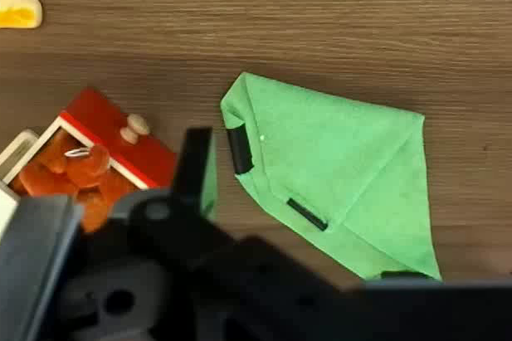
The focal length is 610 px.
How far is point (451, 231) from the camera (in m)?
0.629
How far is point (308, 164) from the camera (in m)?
0.599
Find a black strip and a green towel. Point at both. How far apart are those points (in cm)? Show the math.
Black strip: at (236, 134), depth ≈ 59.8 cm
Green towel: at (336, 177), depth ≈ 59.6 cm
Gap across the image ≈ 10.6 cm
Depth gap = 59.8 - 59.6 = 0.2 cm
Distance = sqrt(gap across the image^2 + depth gap^2) = sqrt(10.6^2 + 0.2^2) = 10.6 cm
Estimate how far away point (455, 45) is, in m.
0.577
